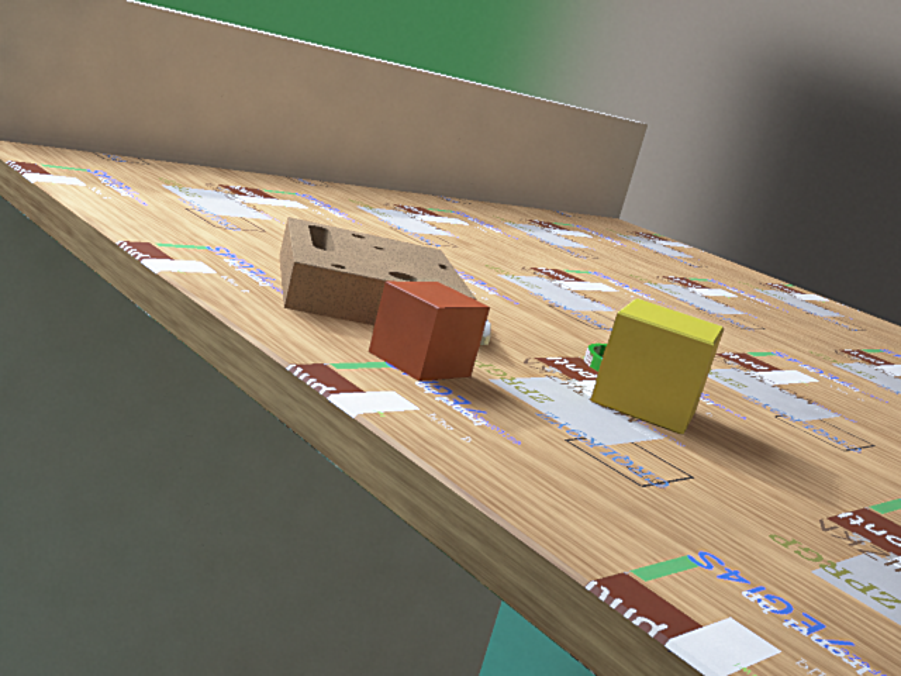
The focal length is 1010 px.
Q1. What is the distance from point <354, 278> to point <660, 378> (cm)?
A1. 18.4

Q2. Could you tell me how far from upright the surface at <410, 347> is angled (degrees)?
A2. 0

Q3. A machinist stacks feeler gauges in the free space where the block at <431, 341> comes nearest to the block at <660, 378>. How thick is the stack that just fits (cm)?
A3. 6.9

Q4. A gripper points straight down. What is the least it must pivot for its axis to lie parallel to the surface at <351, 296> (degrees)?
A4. 0

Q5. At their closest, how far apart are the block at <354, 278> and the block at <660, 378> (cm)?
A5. 8.6

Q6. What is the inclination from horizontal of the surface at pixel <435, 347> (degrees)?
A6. 89

